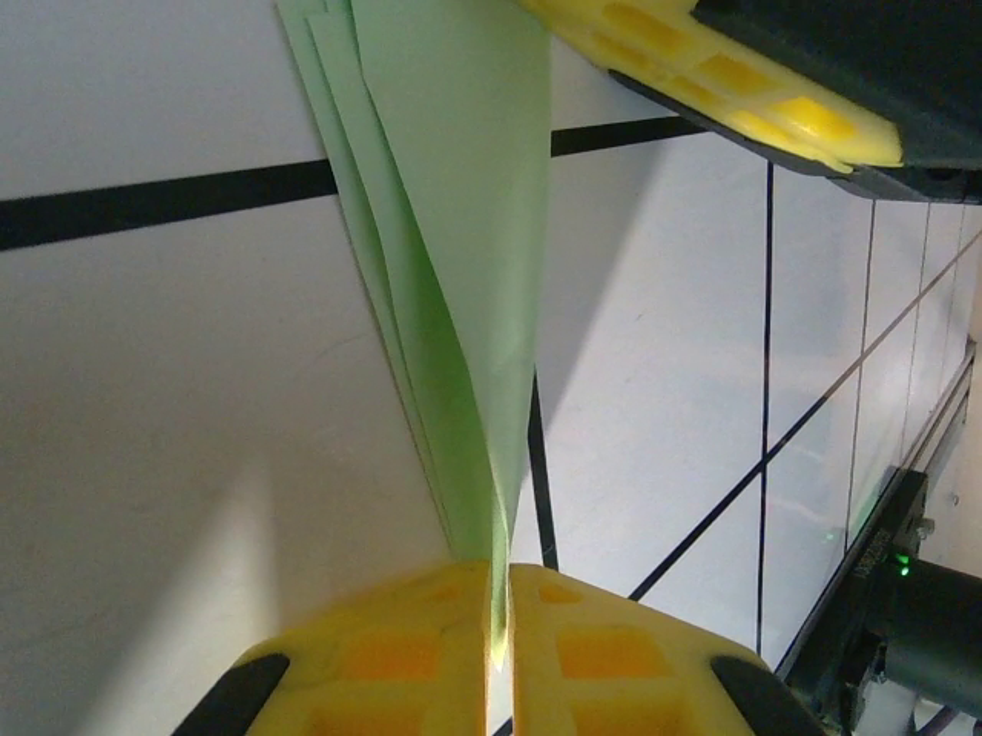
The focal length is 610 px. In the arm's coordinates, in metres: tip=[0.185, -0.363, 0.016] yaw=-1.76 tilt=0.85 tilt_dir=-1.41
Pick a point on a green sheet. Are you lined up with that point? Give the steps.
Green sheet: at (427, 91)
Where the gripper would land, going straight down: (466, 576)
Offset right in the image ≈ -0.008 m
Offset up in the image ≈ 0.072 m
Image right, in the arm's axes = (cos(yaw), sin(yaw)) = (cos(-1.76), sin(-1.76)) = (-0.188, -0.982)
Image up, in the arm's axes = (-sin(yaw), cos(yaw)) = (0.982, -0.188)
Move = offset right × image right + offset up × image up = -0.008 × (-0.188, -0.982) + 0.072 × (0.982, -0.188) = (0.072, -0.006) m
New position = tip + move = (0.185, -0.363) + (0.072, -0.006) = (0.257, -0.369) m
Length of the move = √(0.072² + (-0.006)²) = 0.072 m
Lined up (within 0.02 m)? 0.072 ≥ 0.02, so no
